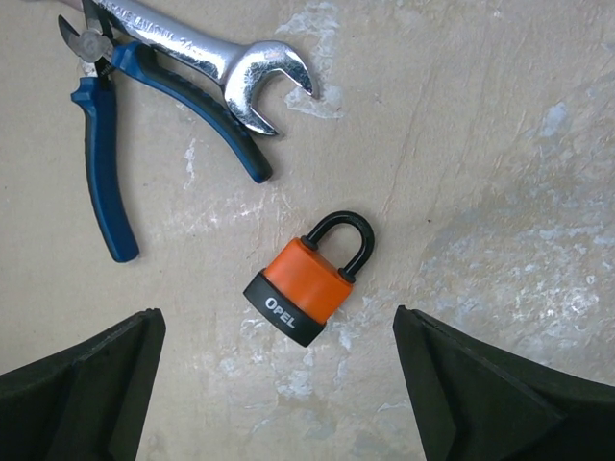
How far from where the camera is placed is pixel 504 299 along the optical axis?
0.21m

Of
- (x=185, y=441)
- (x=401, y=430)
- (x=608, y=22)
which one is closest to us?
(x=608, y=22)

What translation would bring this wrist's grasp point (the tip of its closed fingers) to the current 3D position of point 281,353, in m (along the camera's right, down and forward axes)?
(-0.006, 0.046, 0.101)

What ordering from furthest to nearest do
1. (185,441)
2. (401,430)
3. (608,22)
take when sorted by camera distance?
1. (185,441)
2. (401,430)
3. (608,22)

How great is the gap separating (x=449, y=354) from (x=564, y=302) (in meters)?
0.14

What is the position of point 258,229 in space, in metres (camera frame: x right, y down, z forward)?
(-0.028, -0.001, 0.240)

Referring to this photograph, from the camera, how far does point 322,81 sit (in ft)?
0.72

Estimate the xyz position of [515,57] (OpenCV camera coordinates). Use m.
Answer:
(0.096, -0.080, 0.197)

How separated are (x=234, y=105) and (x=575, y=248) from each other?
0.18 m

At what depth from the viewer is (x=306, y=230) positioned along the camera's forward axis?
0.23 m

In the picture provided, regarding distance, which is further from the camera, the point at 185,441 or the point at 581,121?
the point at 185,441

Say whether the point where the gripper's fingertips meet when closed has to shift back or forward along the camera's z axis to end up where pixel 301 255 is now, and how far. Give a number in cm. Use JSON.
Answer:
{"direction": "forward", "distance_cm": 6.9}

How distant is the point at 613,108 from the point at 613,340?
0.356 feet

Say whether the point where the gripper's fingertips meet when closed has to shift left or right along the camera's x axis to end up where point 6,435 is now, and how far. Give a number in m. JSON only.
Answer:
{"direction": "left", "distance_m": 0.036}

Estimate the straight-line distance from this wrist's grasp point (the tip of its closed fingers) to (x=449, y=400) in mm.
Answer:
65

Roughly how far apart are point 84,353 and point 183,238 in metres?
0.17

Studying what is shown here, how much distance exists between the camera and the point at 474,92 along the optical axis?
20.4 centimetres

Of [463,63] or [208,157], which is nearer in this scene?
[463,63]

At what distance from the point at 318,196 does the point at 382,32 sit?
0.09 m

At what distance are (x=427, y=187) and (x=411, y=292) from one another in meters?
0.06

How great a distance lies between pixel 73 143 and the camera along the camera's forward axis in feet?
0.86

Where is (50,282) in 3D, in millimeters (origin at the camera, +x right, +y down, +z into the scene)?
(-182, 37, 284)

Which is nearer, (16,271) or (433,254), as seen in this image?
(433,254)

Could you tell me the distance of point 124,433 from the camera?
0.10 m

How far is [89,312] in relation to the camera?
11.01 inches

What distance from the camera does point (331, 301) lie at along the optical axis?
0.22 metres

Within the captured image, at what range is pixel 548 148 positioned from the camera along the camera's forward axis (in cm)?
20.0
